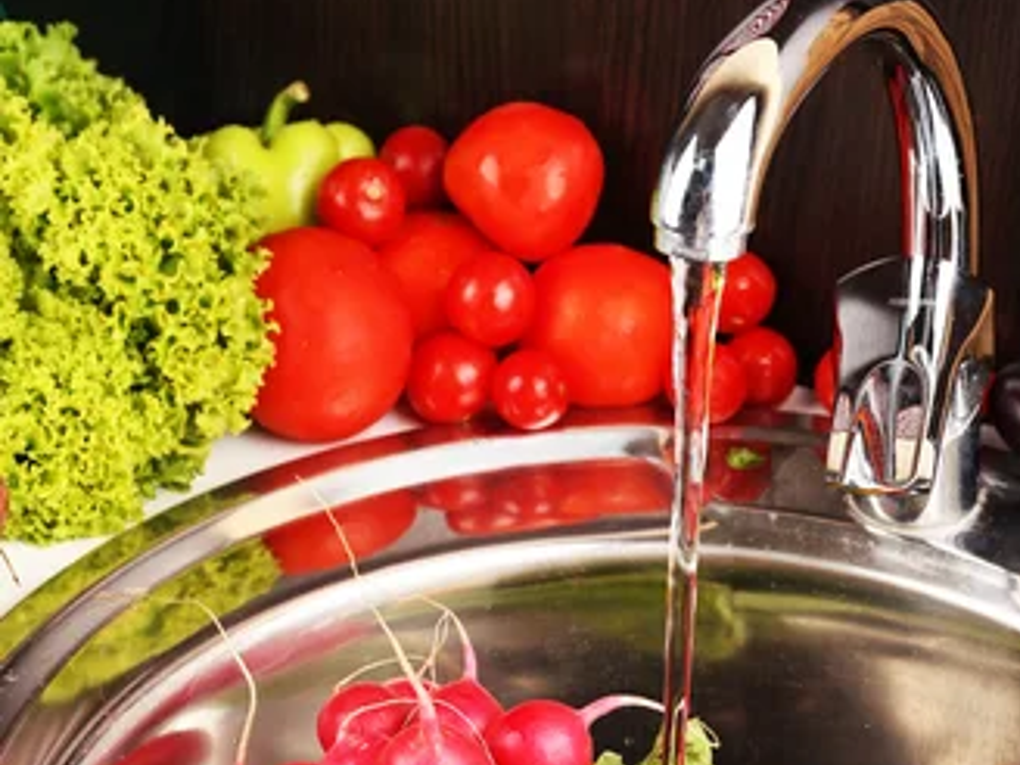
How far away does the green bell pepper @ x=284, y=160 sit from the point where this was shot?
Answer:
137 centimeters
Looking at the green bell pepper @ x=284, y=160, how wide is it?
Answer:
6 centimeters
Depth of the red radish @ x=548, y=747 from the viewer?
Answer:
111 centimeters
